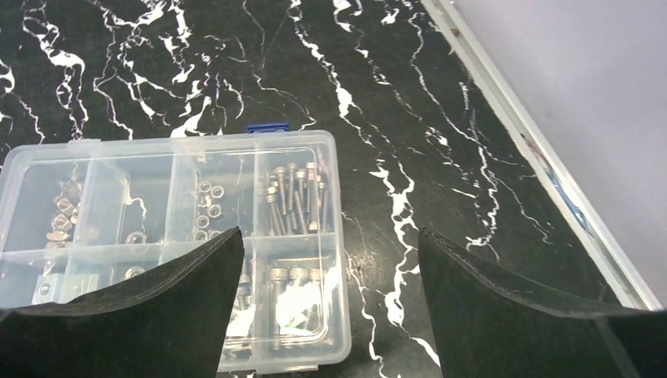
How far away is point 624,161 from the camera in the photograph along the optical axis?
0.812 feet

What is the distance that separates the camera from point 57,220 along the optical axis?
19.8 cm

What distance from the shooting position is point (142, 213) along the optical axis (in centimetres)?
23.4

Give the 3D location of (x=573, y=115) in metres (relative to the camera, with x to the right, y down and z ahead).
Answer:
(0.194, -0.062, 0.274)

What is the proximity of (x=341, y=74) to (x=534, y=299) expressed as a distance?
250mm

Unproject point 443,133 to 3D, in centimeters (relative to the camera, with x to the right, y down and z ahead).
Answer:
(8.6, -4.6, 26.8)

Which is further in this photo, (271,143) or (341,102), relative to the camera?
(341,102)

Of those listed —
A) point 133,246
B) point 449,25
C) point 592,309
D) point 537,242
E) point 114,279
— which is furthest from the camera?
point 449,25

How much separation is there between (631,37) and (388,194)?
0.609ft

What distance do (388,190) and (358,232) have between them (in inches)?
1.55

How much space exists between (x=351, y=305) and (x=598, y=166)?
8.85 inches

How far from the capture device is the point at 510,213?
244 millimetres

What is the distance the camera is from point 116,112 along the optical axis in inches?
10.60

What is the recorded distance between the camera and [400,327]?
0.214 metres

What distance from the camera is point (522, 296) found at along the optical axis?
76 millimetres

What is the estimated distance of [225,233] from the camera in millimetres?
133

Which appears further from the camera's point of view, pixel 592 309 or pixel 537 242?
pixel 537 242

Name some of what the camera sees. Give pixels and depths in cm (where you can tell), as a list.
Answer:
- clear plastic parts box (173,228)
- metal rail (543,157): 28.1 cm
